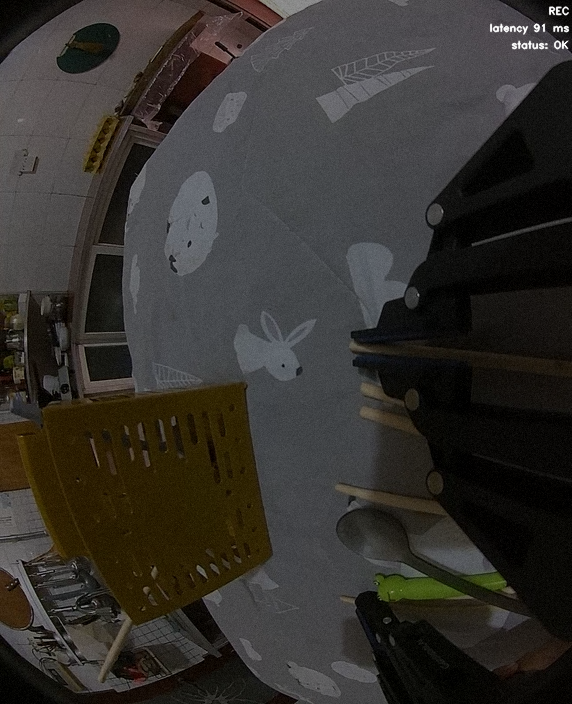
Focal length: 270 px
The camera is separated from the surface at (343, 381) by 0.133 m.
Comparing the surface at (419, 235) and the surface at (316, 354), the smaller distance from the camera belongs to the surface at (419, 235).
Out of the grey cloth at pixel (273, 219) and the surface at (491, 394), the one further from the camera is the grey cloth at pixel (273, 219).
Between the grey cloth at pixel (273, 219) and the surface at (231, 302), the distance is 0.063 m.
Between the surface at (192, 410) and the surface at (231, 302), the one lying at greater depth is the surface at (231, 302).
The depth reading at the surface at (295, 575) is 0.160 m.
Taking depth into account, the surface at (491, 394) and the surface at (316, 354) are 0.089 m apart.
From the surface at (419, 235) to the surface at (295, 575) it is 0.242 m.
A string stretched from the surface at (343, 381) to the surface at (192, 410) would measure 0.089 m.
